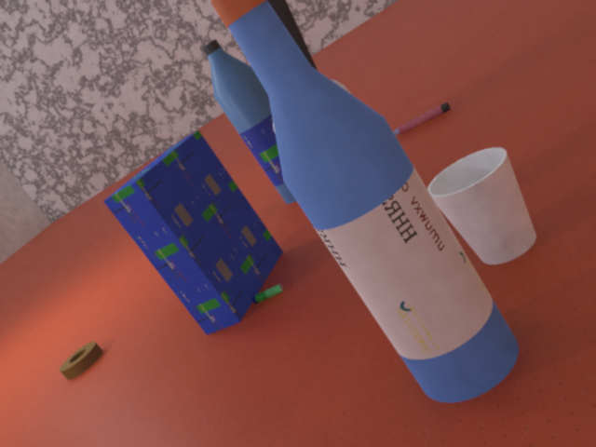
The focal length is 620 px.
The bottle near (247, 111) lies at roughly 41.7 inches from the camera.
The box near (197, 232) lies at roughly 30.2 inches from the camera.
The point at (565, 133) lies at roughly 27.1 inches from the camera.
